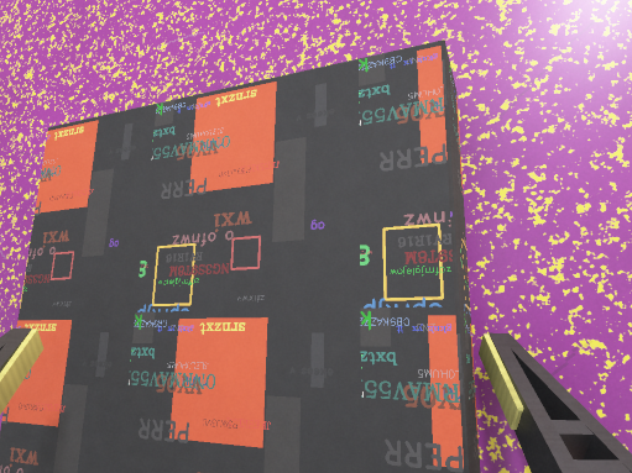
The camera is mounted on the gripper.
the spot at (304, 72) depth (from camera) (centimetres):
12.5
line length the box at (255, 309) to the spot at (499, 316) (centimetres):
5.8
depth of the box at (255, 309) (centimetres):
11.5
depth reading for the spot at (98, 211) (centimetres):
14.0
